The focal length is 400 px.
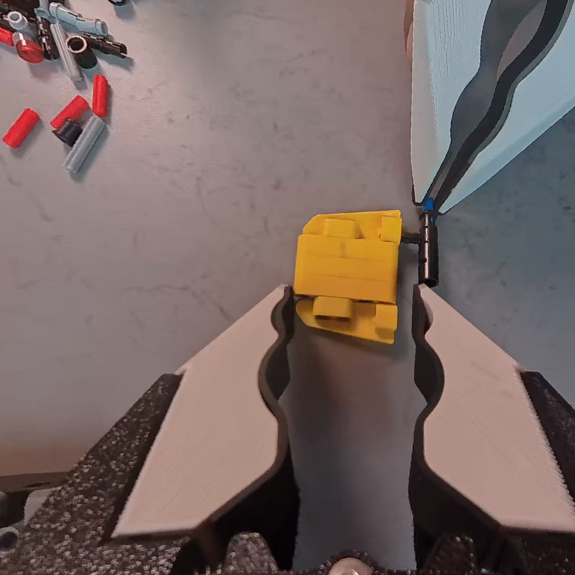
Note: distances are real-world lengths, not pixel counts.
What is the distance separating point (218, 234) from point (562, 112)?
131mm

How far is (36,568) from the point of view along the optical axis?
6.0 centimetres

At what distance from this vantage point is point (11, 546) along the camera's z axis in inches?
4.59

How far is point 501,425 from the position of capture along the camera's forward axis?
71mm

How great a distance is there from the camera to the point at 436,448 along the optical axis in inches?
2.69

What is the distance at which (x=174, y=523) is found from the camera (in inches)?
2.49

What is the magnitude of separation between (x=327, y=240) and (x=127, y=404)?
94mm

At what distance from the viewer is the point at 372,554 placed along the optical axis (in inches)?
5.17

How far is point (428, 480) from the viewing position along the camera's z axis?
6.4cm

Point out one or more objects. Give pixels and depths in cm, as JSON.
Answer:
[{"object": "scuffed grey table", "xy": [193, 267], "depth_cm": 16.4}, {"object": "small yellow block", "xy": [348, 261], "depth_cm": 15.0}]

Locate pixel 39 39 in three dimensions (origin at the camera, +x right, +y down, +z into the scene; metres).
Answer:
(-0.090, -0.093, 0.186)

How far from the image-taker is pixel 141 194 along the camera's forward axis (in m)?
0.173

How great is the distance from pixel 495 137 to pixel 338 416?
0.374 ft

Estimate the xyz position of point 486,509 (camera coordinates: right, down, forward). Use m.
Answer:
(0.033, 0.036, 0.056)

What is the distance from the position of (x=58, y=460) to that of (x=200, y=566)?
0.109 meters
